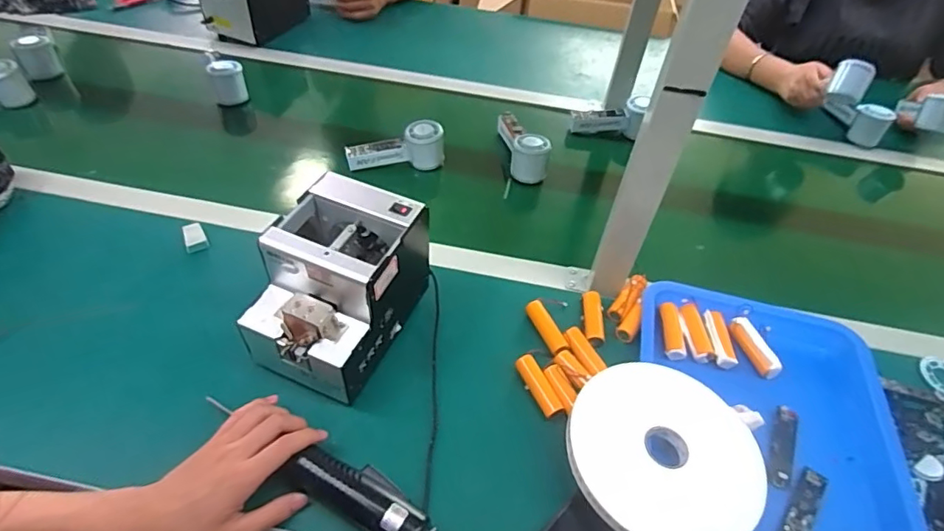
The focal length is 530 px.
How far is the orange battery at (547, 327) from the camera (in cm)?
62.8
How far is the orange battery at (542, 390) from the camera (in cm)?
57.1
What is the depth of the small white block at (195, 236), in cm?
69.7
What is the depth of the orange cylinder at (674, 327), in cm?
62.8
